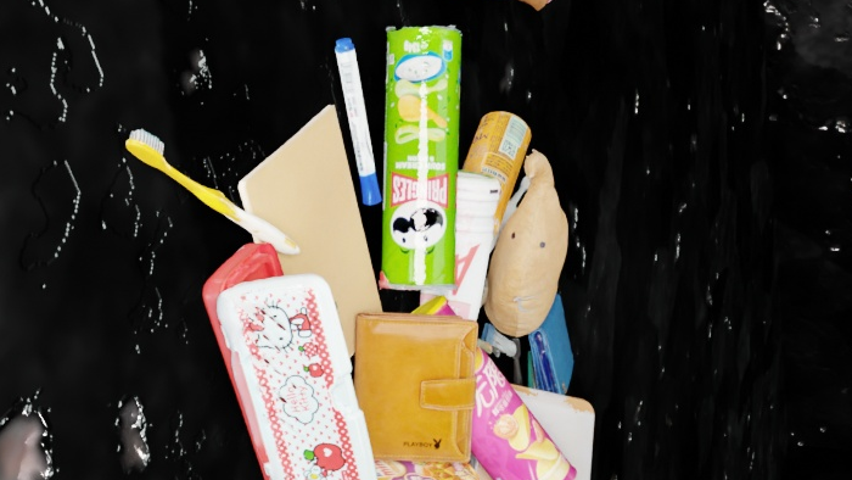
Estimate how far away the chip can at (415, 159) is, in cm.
101.0
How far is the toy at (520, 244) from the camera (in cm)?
117.4
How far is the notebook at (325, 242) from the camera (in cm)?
91.8
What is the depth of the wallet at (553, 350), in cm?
138.1
